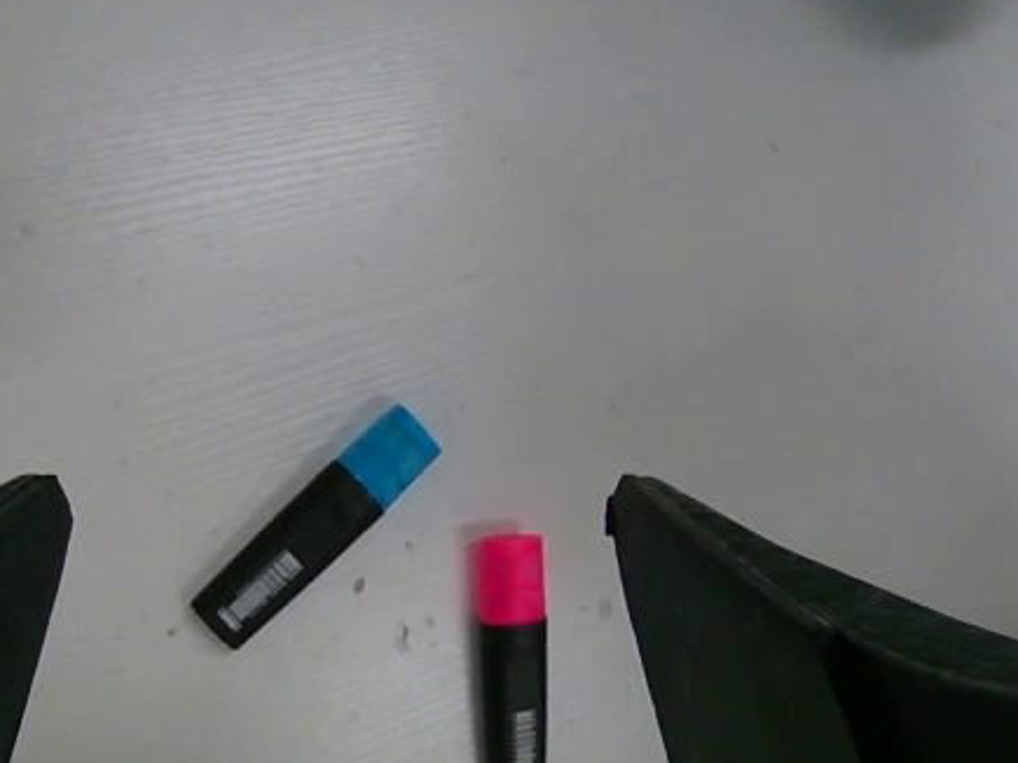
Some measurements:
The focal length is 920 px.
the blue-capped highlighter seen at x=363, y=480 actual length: 10 centimeters
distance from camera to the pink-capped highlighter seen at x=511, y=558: 35 centimeters
